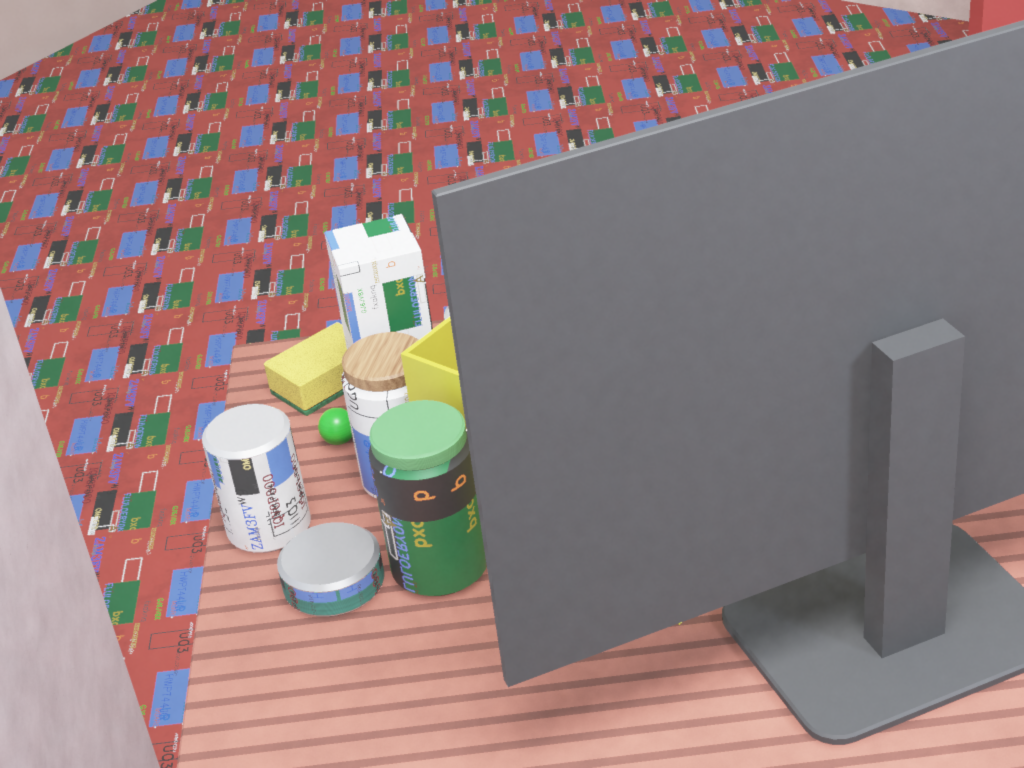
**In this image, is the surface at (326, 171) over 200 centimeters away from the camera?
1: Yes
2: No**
1

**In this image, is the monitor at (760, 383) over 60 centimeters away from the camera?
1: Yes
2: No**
1

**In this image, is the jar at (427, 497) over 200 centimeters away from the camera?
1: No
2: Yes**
1

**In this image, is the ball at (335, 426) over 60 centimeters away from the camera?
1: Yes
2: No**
1

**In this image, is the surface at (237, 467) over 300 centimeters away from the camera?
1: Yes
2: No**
2

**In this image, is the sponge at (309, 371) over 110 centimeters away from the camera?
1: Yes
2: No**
1

